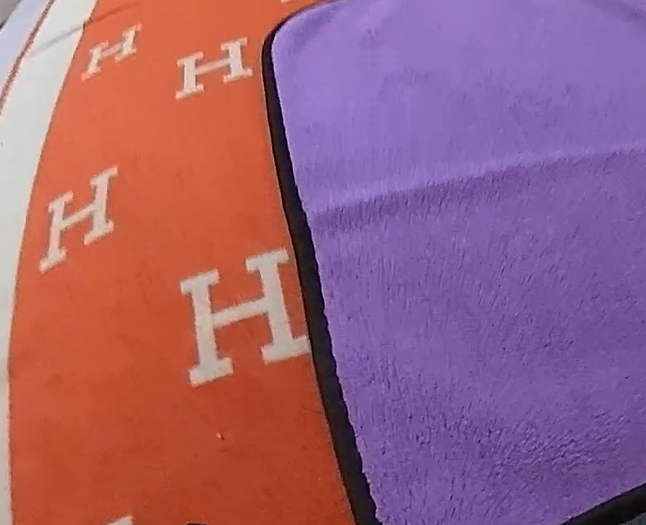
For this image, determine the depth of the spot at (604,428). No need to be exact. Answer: About 13 cm.
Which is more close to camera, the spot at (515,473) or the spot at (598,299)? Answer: The spot at (515,473).
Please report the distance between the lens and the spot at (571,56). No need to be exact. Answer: About 24 cm.
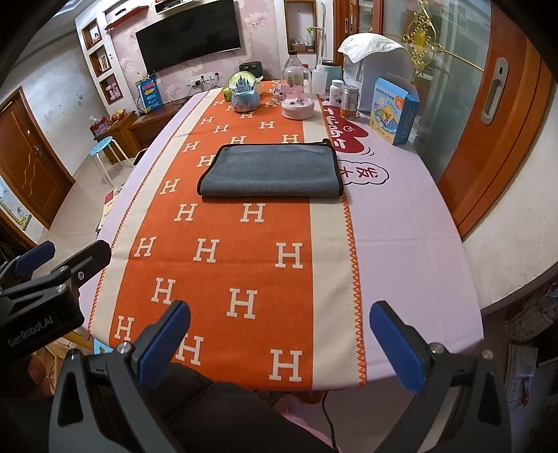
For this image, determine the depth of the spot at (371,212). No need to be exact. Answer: About 39 cm.
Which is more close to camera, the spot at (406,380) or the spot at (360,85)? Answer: The spot at (406,380).
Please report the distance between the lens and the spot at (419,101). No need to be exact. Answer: About 39 cm.
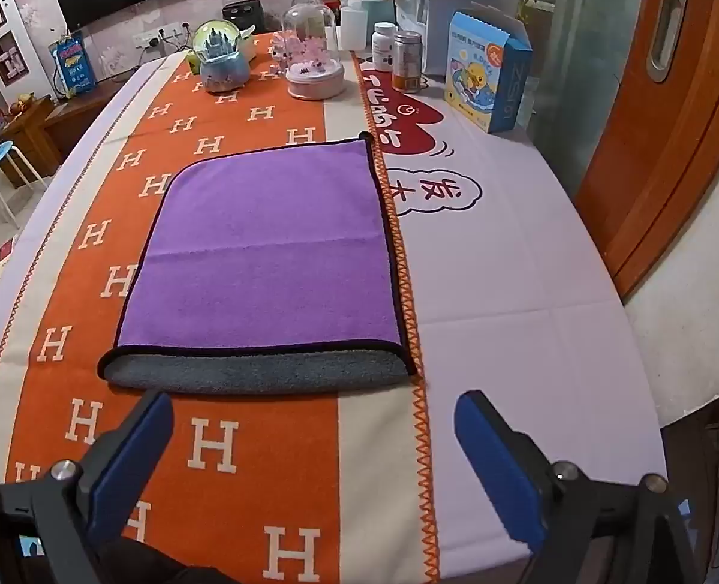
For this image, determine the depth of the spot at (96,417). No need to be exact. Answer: About 28 cm.
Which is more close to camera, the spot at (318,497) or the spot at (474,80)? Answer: The spot at (318,497).
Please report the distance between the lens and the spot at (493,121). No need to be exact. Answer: About 51 cm.
